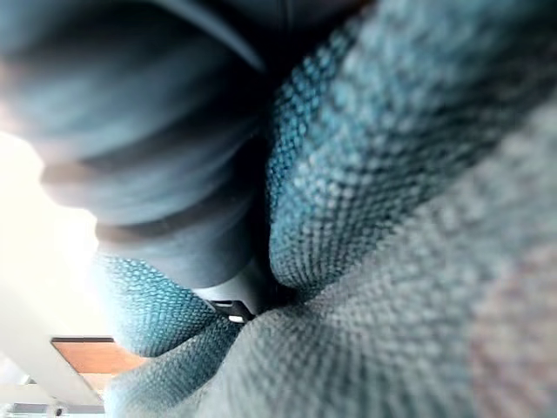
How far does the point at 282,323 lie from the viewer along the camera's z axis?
67 millimetres

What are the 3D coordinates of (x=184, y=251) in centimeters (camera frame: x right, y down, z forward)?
(-2.3, 0.8, 7.1)

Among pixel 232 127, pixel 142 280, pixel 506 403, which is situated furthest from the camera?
pixel 142 280

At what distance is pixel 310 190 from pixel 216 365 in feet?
0.228

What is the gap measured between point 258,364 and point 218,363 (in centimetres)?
3.8

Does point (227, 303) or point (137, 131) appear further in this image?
point (227, 303)

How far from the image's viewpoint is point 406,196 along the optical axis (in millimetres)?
53

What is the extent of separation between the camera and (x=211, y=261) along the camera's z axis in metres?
0.076

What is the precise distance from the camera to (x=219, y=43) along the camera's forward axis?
0.048 metres

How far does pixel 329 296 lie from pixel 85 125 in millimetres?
64

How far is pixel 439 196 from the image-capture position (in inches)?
1.93

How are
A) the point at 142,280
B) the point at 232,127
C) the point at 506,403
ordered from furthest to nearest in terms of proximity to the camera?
the point at 142,280 → the point at 232,127 → the point at 506,403

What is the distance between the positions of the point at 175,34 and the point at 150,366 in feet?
0.336

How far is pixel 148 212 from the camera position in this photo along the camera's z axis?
0.062 meters

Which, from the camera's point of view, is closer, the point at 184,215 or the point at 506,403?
the point at 506,403

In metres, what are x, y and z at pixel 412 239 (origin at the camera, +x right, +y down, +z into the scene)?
(0.027, 0.004, 0.051)

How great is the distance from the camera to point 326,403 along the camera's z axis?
0.152 feet

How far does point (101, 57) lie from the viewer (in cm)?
4.1

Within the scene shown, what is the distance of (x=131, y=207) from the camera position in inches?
2.36

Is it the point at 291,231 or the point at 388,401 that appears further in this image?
the point at 291,231

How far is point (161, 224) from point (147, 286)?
0.100 ft

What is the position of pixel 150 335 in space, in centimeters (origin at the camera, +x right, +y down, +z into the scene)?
(-4.3, 4.1, 9.3)

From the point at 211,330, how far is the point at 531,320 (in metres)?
0.088
